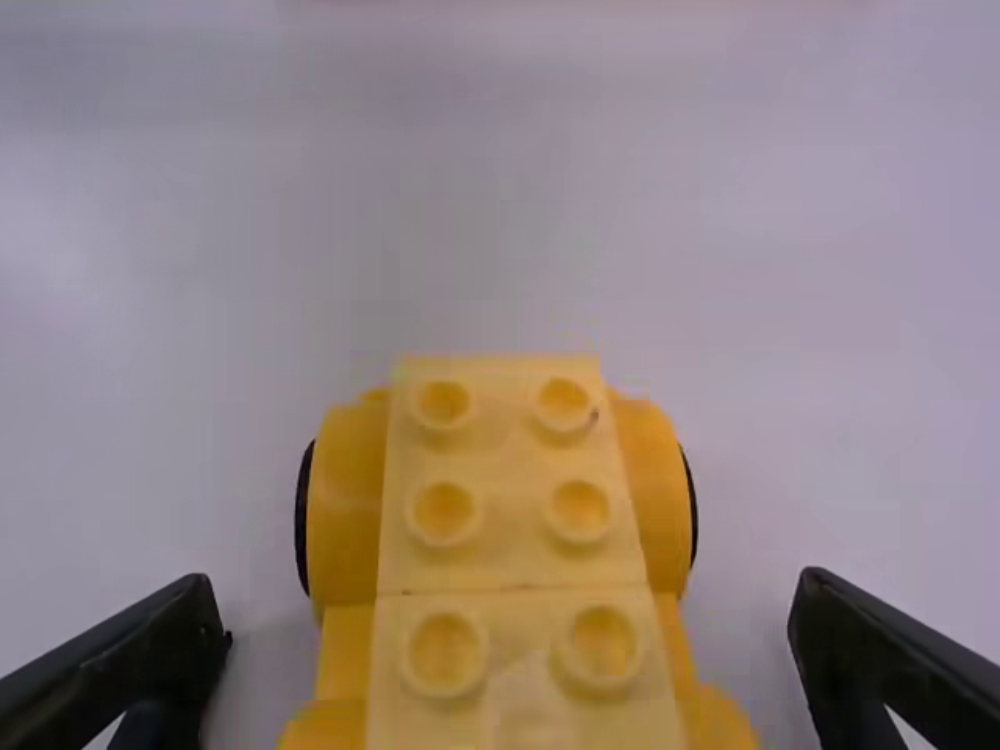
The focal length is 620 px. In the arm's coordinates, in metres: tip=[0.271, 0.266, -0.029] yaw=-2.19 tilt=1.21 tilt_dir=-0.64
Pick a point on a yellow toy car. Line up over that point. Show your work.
Yellow toy car: at (510, 547)
Spot straight below the gripper: (506, 606)
Offset right in the picture ≈ -0.001 m
Offset up in the picture ≈ -0.004 m
Picture right, in the arm's axes = (cos(yaw), sin(yaw)) = (cos(-2.19), sin(-2.19)) = (-0.580, -0.814)
Picture up, in the arm's axes = (-sin(yaw), cos(yaw)) = (0.814, -0.580)
Move = offset right × picture right + offset up × picture up = -0.001 × (-0.580, -0.814) + (-0.004) × (0.814, -0.580) = (-0.003, 0.003) m
Target = tip + move = (0.271, 0.266) + (-0.003, 0.003) = (0.268, 0.269) m
Distance to move = √((-0.003)² + 0.003²) = 0.004 m
Lined up before the move (within 0.02 m)? 0.004 < 0.02, so yes
